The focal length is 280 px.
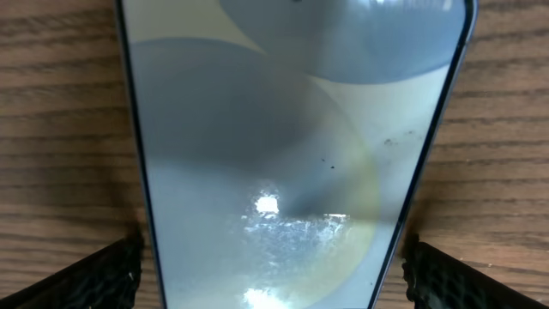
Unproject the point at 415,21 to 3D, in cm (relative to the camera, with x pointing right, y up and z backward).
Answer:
(3.1, 3.0, -6.1)

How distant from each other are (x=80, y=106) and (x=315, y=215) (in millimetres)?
73

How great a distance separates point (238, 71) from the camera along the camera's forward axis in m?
0.067

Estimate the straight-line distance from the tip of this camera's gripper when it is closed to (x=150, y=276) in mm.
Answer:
50

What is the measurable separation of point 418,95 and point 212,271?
8.2 centimetres

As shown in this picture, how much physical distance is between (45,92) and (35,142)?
0.017 metres

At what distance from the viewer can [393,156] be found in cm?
7.6

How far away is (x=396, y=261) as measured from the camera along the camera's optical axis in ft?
0.330

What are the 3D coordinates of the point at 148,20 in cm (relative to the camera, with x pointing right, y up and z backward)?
(-2.9, 3.1, -6.3)

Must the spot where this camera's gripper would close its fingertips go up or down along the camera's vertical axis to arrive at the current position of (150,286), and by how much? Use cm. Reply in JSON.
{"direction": "down", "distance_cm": 1.8}

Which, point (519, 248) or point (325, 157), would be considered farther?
point (519, 248)

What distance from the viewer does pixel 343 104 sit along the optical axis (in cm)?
7.0

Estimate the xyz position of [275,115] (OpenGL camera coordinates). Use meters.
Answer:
(0.000, 0.010, -0.071)

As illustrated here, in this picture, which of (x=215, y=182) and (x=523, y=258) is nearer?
(x=215, y=182)

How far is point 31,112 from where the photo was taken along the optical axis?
0.078 m

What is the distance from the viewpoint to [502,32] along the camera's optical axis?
68 millimetres

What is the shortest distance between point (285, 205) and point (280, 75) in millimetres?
37

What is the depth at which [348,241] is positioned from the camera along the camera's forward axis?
3.45 inches

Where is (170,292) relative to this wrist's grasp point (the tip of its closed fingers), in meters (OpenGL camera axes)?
(-0.037, -0.016, -0.005)

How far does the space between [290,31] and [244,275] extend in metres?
0.076

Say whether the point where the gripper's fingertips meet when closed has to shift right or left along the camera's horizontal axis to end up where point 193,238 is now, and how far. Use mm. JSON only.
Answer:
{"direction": "left", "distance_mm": 25}

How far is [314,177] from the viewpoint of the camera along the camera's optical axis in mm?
78

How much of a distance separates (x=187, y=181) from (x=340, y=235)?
49 mm

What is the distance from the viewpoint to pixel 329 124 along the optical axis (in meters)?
0.072
